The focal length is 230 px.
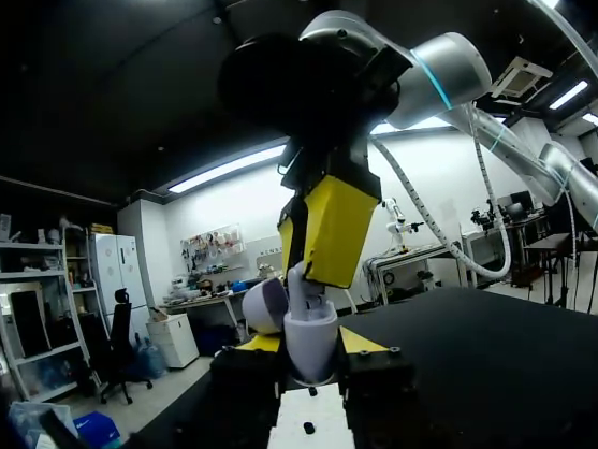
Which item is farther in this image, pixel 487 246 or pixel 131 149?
pixel 131 149

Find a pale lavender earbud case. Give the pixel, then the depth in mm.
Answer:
(309, 345), 81 mm

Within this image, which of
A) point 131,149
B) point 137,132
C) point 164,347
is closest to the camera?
point 164,347

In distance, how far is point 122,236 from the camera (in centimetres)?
264.8

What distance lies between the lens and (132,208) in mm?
3103

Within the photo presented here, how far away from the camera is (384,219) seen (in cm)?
301.2

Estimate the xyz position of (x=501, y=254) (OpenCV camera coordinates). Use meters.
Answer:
(3.229, 0.393, 2.518)

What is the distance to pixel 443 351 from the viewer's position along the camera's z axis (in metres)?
0.257

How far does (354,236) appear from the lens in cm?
8.2

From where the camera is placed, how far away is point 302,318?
3.37 inches

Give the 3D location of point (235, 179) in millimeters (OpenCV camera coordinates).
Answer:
(-1028, -730, 3538)

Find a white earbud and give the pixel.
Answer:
(297, 286)

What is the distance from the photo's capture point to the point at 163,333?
204.0 centimetres

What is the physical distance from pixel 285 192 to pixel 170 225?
7.206 ft

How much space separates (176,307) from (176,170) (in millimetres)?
2168

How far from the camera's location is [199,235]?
136.23 inches

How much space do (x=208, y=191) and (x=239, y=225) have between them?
2.844 ft

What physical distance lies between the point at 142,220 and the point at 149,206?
1.132 ft

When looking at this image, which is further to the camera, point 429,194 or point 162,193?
point 162,193
